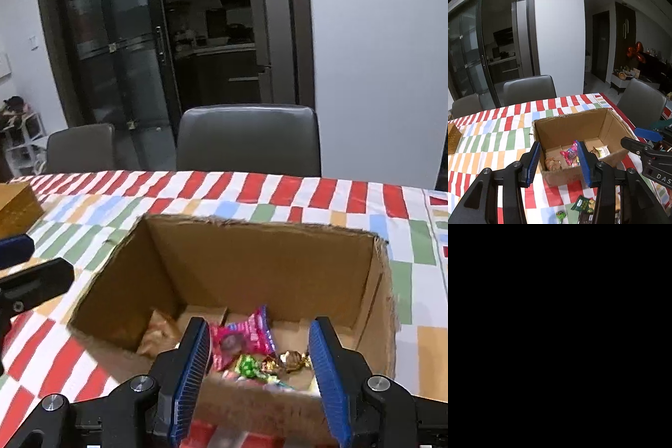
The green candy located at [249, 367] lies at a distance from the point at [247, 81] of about 132 inches.
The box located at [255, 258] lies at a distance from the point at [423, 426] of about 10 inches.
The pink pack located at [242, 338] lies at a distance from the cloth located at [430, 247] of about 13 inches.
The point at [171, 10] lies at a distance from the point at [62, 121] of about 90 inches.
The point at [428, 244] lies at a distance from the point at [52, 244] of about 28 inches.
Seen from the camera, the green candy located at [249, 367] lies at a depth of 12 inches.
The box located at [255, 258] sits 12 inches from the camera.
